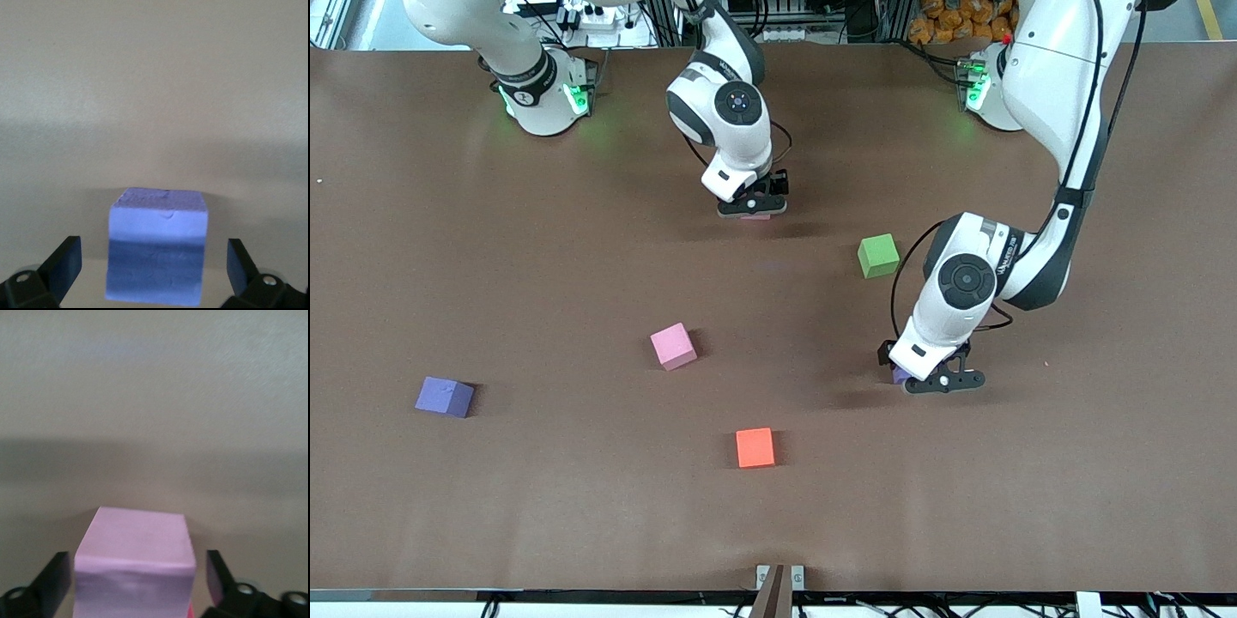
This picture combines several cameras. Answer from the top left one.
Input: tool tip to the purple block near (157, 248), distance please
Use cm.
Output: Distance is 2.1 cm.
